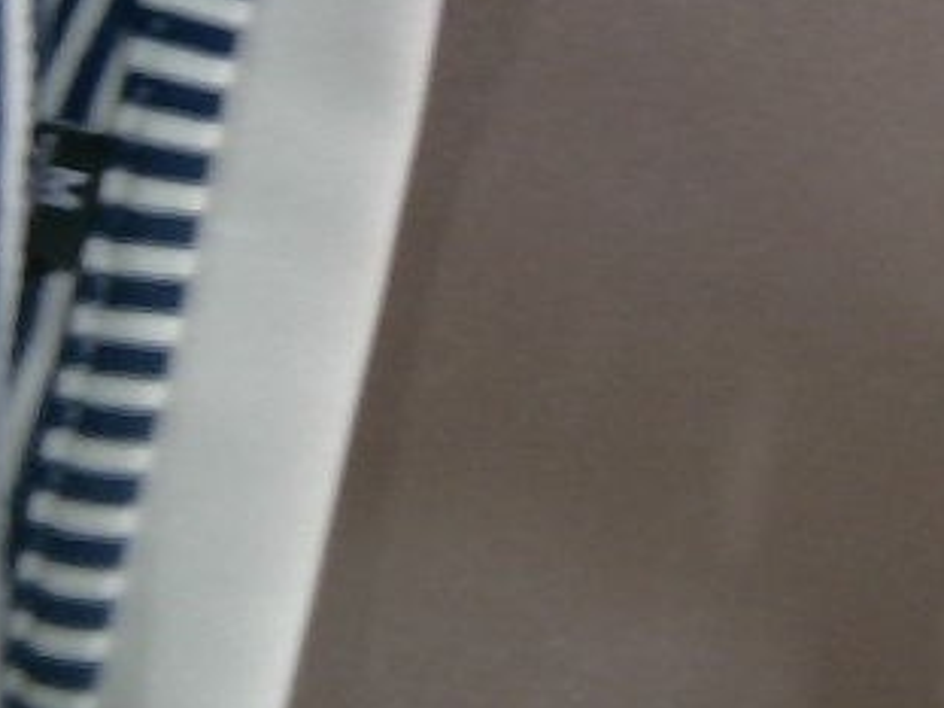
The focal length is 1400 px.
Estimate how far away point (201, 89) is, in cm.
14.5
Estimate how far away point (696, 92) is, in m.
0.166
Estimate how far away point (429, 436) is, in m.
0.161
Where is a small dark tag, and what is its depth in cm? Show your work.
Location: (65, 159)
Endpoints: (65, 270), (70, 127)
Size in the image = √((70 - 65)² + (270 - 127)²) = 143 px
Physical size ≈ 1.5 cm
Depth = focal length × physical size / size in the image = 1400 × 1.5 / 143 = 14.7 cm
